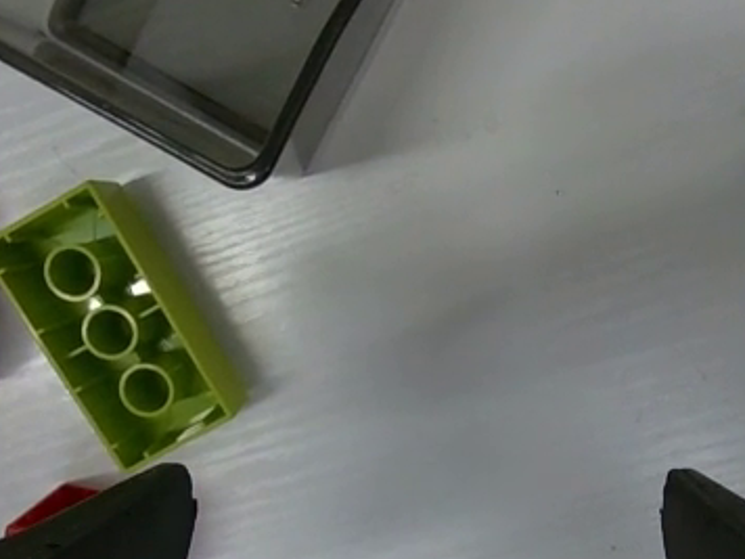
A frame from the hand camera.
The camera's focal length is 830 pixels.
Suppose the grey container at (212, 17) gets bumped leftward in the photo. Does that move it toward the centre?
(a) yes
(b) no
b
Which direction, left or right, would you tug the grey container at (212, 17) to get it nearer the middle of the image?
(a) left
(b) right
b
